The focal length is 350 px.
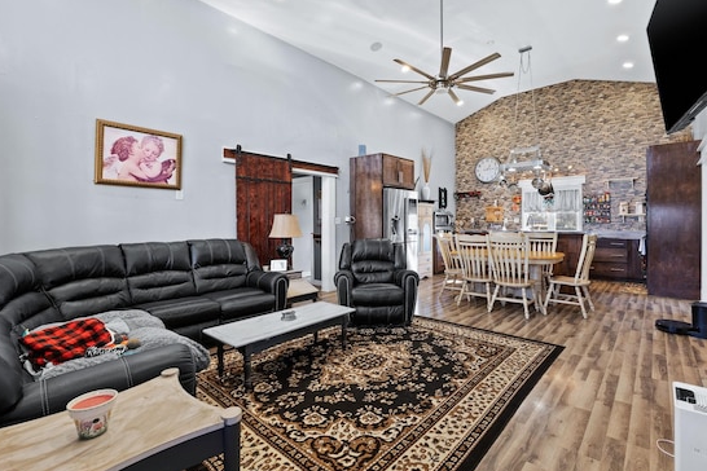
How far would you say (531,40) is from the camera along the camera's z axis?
5258 millimetres

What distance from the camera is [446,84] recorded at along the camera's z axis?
4.11 metres

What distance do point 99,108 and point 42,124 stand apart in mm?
489

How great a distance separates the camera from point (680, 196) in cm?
482

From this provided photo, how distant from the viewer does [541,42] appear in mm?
5313

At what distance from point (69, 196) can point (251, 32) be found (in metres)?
3.02

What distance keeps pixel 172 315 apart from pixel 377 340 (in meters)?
1.88

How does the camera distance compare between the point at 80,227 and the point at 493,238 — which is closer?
the point at 80,227

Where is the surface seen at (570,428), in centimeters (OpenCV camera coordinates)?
(128, 114, 198)

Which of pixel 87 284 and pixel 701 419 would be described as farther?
pixel 87 284

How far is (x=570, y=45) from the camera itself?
17.7 ft

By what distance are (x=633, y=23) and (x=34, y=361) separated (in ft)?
23.3

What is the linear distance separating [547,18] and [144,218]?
581 centimetres

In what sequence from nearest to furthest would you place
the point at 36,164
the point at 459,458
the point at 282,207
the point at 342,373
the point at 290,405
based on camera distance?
1. the point at 459,458
2. the point at 290,405
3. the point at 342,373
4. the point at 36,164
5. the point at 282,207

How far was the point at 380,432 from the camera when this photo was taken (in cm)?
201

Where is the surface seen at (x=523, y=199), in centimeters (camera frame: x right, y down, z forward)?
(414, -86, 807)

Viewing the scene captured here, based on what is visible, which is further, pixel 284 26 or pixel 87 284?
pixel 284 26

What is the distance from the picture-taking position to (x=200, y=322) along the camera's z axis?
332 cm

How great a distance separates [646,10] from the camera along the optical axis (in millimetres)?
4113

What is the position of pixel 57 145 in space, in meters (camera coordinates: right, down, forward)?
(-2.75, -0.85, 3.42)

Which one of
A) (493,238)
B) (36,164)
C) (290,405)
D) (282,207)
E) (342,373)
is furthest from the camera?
(282,207)

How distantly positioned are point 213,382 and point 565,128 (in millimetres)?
8202

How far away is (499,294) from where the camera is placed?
5.01 m
